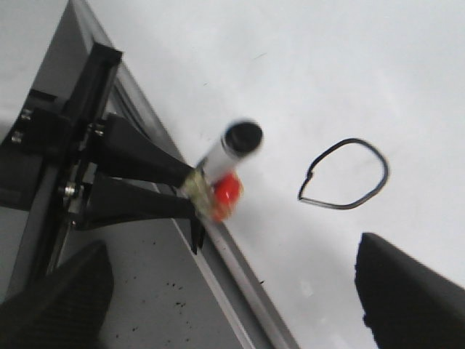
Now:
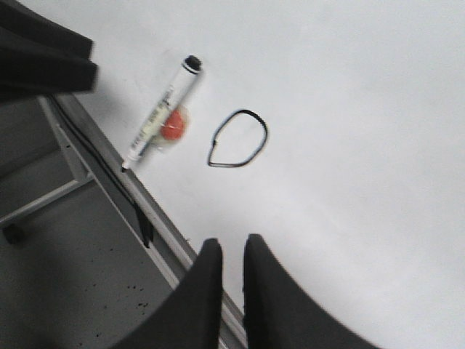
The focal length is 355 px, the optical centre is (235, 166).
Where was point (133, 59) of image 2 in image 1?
[217, 63]
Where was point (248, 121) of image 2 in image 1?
[359, 153]
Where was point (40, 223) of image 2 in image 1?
hidden
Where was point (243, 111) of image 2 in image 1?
[354, 141]
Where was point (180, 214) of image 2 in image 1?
[255, 249]
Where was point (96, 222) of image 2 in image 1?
hidden
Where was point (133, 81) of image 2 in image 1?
[214, 89]
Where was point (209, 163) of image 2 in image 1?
[300, 198]
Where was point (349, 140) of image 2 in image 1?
out of view
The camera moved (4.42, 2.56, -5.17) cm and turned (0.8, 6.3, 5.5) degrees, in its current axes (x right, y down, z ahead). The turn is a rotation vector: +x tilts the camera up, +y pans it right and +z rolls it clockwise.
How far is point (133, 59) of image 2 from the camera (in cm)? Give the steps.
Match in image 1: (217, 63)
Lens distortion: small
Corrected for the turn = (217, 63) rotated by (-0.8, -6.3, -5.5) degrees = (168, 71)
Shift in x = 168 − 133 = 35 px
Pixels from centre = 168 − 235 = -67 px
Depth = (focal length × move right − pixels from centre × move ahead) / shift = (355 × 4.42 − (-67) × (-5.17)) / 35 = (1569.1 − 346.39) / 35 = 1222.71 / 35 = 34.9 cm
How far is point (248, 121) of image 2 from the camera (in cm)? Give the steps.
Match in image 1: (359, 153)
Lens distortion: small
Corrected for the turn = (359, 153) rotated by (-0.8, -6.3, -5.5) degrees = (315, 149)
Shift in x = 315 − 248 = 67 px
Pixels from centre = 315 − 235 = 80 px
Depth = (focal length × move right − pixels from centre × move ahead) / shift = (355 × 4.42 − 80 × (-5.17)) / 67 = (1569.1 − (-413.6)) / 67 = 1982.7 / 67 = 29.6 cm
